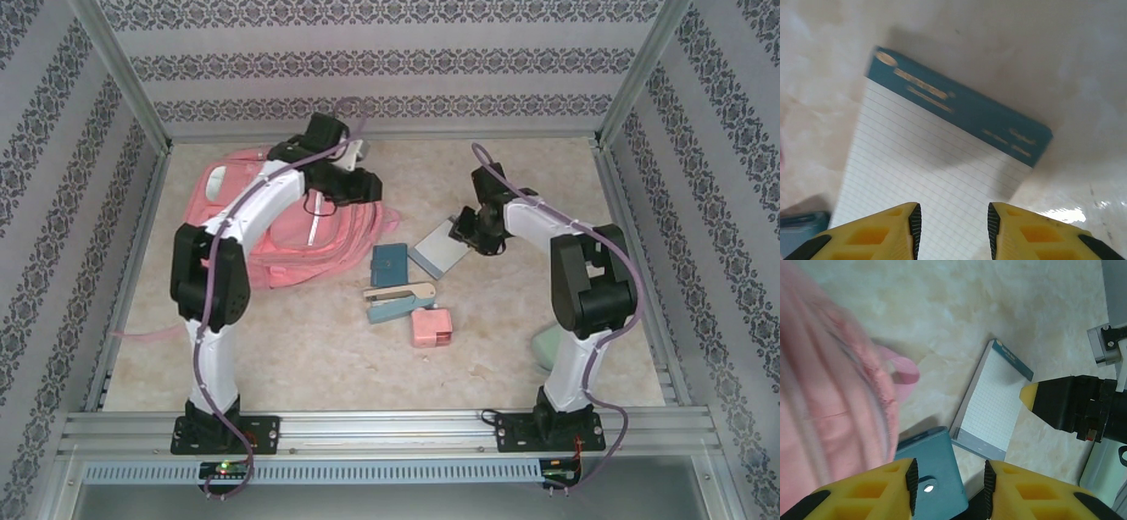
Prompt: Compute the depth of the white lined notepad located at (932, 162) in camera coordinates.
Response: 12.5 centimetres.

Prompt: Please determine how far apart the spot at (1123, 107) and the white lined notepad located at (932, 162) are.
Response: 9.5 centimetres.

Prompt: Which of these is closer to the viewer: the spot at (1123, 107) or the spot at (867, 42)?
Response: The spot at (1123, 107).

